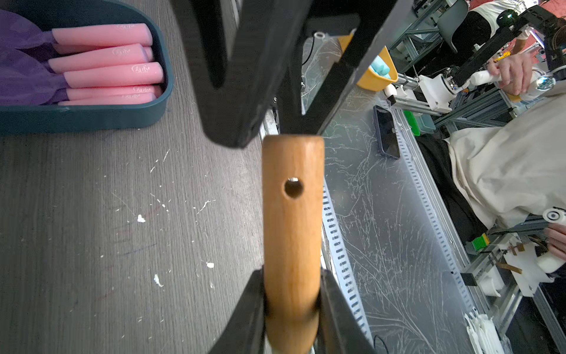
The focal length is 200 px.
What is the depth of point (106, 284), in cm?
21.7
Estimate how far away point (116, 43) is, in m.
0.256
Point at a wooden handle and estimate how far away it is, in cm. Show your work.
Position in the image: (289, 210)
Endpoints: (264, 244), (321, 245)
Size in pixels = √((321 - 264)² + (245 - 244)²) = 57 px
Physical size ≈ 1.8 cm
Depth = focal length × physical size / size in pixels = 200 × 1.8 / 57 = 6.3 cm
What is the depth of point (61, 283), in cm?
20.2
